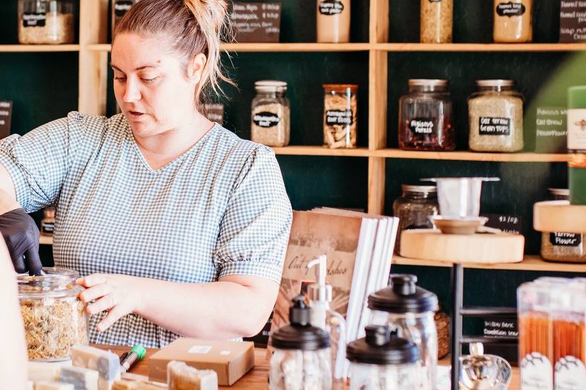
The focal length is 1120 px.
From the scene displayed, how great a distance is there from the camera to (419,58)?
381 centimetres

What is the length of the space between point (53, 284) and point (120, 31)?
0.78 metres

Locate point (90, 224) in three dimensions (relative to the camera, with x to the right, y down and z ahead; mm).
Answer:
(-435, 63, 2376)

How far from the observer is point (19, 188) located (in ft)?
8.10

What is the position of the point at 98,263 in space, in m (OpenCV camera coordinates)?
(-0.41, 0.15, 2.35)

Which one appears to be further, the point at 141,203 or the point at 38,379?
the point at 141,203

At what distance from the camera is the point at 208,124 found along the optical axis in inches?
97.7

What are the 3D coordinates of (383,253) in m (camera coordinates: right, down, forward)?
(0.16, 0.11, 2.09)

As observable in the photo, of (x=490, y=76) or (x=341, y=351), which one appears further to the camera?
(x=490, y=76)

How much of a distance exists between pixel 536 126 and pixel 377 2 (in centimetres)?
65

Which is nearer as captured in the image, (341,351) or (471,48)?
(341,351)

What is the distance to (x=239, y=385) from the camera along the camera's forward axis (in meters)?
1.82

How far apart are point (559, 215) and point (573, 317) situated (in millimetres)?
132

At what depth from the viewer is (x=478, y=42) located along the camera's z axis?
12.3 feet

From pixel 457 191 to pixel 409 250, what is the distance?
0.11 metres

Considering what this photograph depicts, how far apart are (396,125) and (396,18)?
36 cm

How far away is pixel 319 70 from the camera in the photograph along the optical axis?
3.91 m

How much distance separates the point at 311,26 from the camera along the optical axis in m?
3.91

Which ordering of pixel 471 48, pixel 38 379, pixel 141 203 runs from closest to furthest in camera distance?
pixel 38 379
pixel 141 203
pixel 471 48

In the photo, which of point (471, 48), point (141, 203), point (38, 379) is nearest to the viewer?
point (38, 379)

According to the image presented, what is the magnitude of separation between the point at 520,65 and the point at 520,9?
290 mm

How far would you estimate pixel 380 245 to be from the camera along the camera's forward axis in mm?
2085

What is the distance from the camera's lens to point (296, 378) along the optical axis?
153 centimetres
